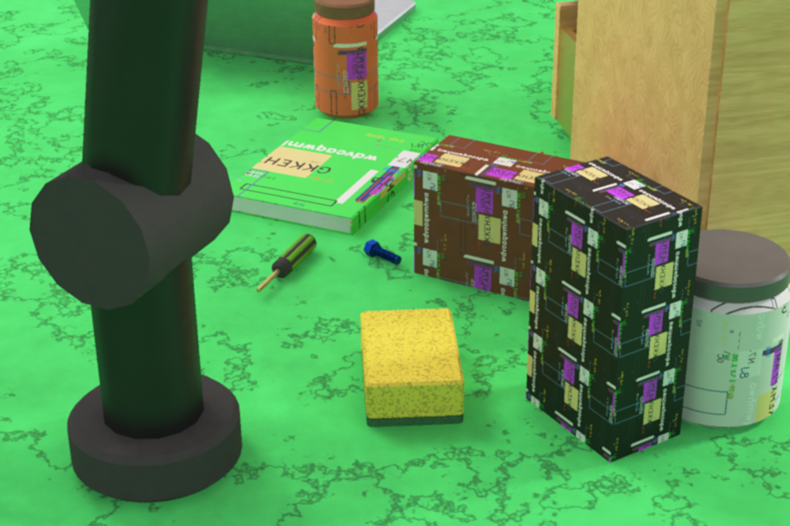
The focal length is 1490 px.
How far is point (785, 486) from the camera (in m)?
0.95
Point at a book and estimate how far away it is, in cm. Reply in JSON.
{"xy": [330, 176], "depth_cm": 134.4}
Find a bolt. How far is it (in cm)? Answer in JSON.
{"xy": [378, 251], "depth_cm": 123.2}
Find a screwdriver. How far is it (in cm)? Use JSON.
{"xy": [290, 258], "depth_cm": 120.7}
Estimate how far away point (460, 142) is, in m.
1.20
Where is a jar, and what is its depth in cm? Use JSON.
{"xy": [346, 57], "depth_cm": 147.1}
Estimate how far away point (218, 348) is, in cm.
111.2
